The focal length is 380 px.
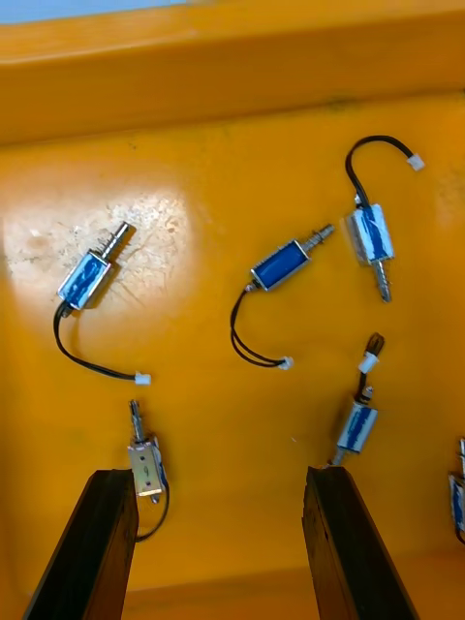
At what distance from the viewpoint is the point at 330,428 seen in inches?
8.78

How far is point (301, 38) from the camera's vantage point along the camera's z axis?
0.149 m

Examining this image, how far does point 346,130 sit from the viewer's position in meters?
0.211

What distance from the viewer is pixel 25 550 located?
8.88 inches

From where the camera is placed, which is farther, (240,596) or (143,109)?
(240,596)

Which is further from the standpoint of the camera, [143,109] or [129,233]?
[129,233]

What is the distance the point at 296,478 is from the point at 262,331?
0.091m

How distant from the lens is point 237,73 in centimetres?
16.9

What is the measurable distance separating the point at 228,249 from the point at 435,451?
172mm

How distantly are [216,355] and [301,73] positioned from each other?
0.149 meters

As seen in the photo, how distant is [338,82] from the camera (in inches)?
7.37

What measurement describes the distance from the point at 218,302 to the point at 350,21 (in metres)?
0.140

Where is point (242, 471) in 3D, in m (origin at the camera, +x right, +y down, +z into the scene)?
(0.011, 0.101, 0.224)

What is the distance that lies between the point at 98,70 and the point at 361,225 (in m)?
0.143

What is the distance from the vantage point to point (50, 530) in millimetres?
225

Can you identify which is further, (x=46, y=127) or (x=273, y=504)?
(x=273, y=504)

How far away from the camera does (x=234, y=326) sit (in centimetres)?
21.8

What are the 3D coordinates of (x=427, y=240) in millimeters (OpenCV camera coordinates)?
(116, -34, 215)

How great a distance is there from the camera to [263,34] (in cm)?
14.5

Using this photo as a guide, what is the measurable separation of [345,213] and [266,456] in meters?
0.148

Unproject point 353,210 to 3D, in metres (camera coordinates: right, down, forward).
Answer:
(0.073, -0.051, 0.214)
